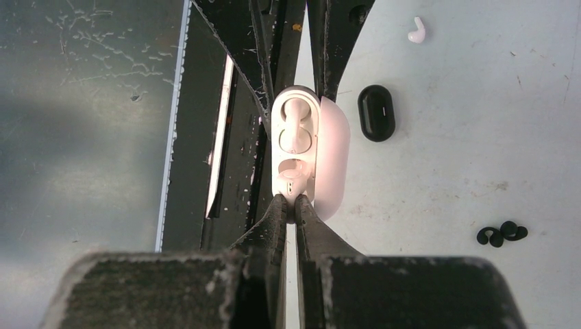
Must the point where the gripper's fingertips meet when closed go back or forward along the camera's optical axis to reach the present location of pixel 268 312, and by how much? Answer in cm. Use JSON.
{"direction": "back", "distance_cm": 8.2}

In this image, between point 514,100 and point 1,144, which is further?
point 1,144

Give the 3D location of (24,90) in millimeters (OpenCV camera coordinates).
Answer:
(-406, -113, 441)

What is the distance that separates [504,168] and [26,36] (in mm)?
679

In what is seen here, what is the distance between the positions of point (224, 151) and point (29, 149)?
315mm

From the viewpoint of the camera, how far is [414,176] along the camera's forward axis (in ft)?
1.18

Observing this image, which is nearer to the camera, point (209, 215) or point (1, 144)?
point (209, 215)

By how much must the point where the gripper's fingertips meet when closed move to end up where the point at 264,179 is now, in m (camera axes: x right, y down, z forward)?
(-0.038, 0.001, 0.245)

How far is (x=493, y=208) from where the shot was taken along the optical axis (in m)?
0.35

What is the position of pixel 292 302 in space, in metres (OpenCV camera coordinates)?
(0.000, 0.185, 0.396)

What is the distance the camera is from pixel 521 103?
0.34m

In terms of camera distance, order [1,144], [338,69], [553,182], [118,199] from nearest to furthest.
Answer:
[338,69]
[553,182]
[118,199]
[1,144]

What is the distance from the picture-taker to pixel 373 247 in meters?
0.37

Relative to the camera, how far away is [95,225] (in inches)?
17.13

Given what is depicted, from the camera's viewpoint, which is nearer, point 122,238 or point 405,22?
point 405,22

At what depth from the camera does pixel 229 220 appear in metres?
0.40

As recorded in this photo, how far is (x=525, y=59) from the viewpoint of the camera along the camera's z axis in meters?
0.33

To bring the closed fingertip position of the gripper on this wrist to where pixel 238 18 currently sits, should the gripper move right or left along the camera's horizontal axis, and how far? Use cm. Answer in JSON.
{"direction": "left", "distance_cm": 1.9}

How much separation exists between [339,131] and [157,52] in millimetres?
365

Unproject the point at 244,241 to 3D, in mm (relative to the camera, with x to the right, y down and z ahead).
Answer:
(-15, 23, 89)

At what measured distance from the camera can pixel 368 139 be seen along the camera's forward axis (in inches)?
13.95

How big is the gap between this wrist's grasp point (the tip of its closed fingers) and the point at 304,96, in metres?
0.05

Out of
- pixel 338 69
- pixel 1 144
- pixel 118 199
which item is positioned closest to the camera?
pixel 338 69

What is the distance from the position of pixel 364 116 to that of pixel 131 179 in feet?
1.09

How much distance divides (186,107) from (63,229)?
0.28 m

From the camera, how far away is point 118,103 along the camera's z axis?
41.6 centimetres
